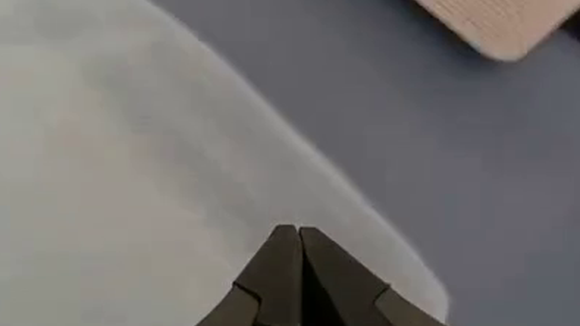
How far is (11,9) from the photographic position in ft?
0.852

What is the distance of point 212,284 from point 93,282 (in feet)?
0.166

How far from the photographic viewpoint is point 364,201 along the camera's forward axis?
0.858 feet

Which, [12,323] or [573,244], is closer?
[12,323]

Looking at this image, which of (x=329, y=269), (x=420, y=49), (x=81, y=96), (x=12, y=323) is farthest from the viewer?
(x=420, y=49)

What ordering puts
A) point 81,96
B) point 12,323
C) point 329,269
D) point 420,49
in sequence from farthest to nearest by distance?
point 420,49
point 81,96
point 12,323
point 329,269

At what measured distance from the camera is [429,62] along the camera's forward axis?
352 mm

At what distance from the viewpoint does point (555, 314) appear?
0.259 meters

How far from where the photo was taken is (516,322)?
0.815ft

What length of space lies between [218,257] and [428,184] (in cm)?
13.5

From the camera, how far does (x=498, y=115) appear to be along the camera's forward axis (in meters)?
0.342

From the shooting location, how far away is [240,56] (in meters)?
0.295

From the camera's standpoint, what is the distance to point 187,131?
0.250m

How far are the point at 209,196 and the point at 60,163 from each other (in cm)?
7.2

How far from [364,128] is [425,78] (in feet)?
0.253

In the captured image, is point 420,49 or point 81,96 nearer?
point 81,96

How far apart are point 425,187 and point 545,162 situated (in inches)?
4.07

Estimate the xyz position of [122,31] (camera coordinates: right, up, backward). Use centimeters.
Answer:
(-10.1, 7.9, -27.6)

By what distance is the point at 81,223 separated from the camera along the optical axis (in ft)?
0.665

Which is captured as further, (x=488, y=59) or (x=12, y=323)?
(x=488, y=59)

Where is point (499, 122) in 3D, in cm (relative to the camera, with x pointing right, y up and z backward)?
(14.2, 2.7, -33.8)

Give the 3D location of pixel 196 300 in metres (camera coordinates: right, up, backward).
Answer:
(-0.041, -0.059, -0.201)

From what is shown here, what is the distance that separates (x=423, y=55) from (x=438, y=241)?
0.154m
